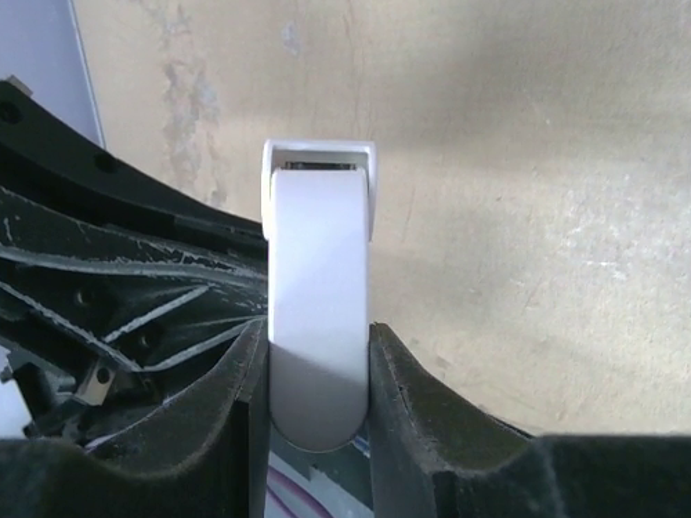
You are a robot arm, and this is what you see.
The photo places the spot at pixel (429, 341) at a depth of 30.8 cm.
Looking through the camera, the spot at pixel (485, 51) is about 23.2 cm away.
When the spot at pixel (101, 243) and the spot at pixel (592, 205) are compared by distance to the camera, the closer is the spot at pixel (101, 243).
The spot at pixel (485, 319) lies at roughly 27.2 cm from the camera.
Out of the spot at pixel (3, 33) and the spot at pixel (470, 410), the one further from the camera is the spot at pixel (3, 33).
